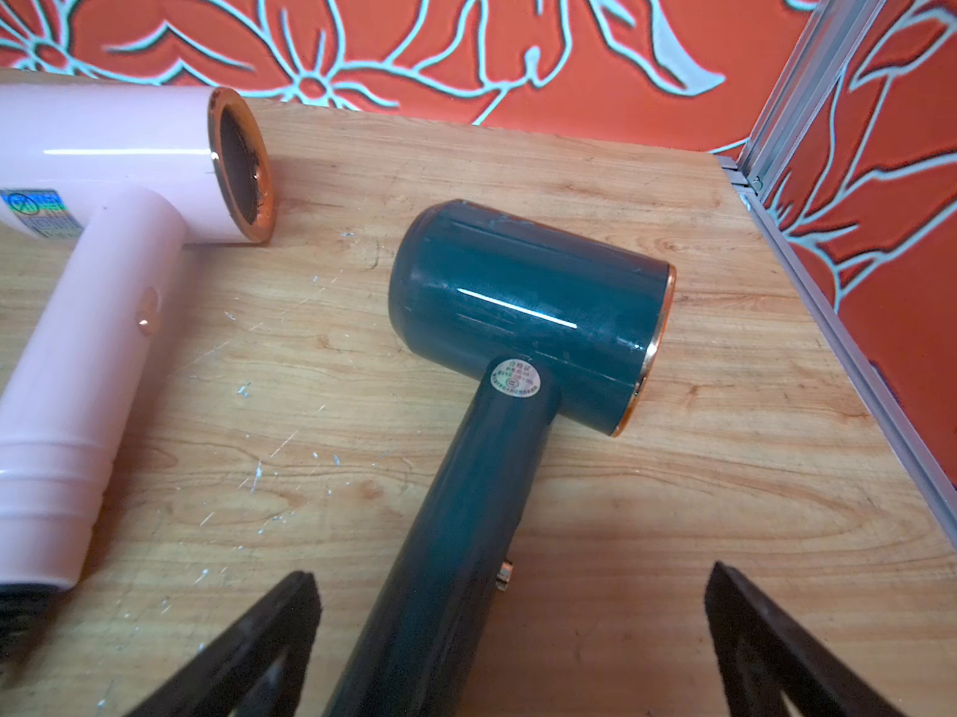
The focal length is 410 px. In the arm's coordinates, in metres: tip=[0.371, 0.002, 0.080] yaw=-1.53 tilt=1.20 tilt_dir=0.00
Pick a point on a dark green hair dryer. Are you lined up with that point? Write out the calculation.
Dark green hair dryer: pixel (536, 309)
Where the gripper would land, going straight down: (493, 645)
Offset right in the image ~ 0.006 m
Offset up in the image ~ 0.089 m
Image right, in the arm's axes = (cos(yaw), sin(yaw)) = (cos(-1.53), sin(-1.53)) = (0.041, -0.999)
Image up, in the arm's axes = (-sin(yaw), cos(yaw)) = (0.999, 0.041)
Move = offset right * image right + offset up * image up = 0.006 * (0.041, -0.999) + 0.089 * (0.999, 0.041) = (0.089, -0.002) m
New position = tip + move = (0.371, 0.002) + (0.089, -0.002) = (0.460, 0.000) m
Length of the move = sqrt(0.089**2 + (-0.002)**2) = 0.089 m
Lined up (within 0.02 m)? 0.089 >= 0.02, so no
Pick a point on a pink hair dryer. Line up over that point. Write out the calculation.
Pink hair dryer: pixel (132, 171)
Where the gripper would land, going straight down: (493, 645)
Offset right in the image ~ -0.188 m
Offset up in the image ~ 0.167 m
Image right, in the arm's axes = (cos(yaw), sin(yaw)) = (cos(-1.53), sin(-1.53)) = (0.041, -0.999)
Image up, in the arm's axes = (-sin(yaw), cos(yaw)) = (0.999, 0.041)
Move = offset right * image right + offset up * image up = -0.188 * (0.041, -0.999) + 0.167 * (0.999, 0.041) = (0.159, 0.195) m
New position = tip + move = (0.371, 0.002) + (0.159, 0.195) = (0.530, 0.197) m
Length of the move = sqrt(0.159**2 + 0.195**2) = 0.252 m
Already lined up (within 0.02 m)? 0.252 >= 0.02, so no
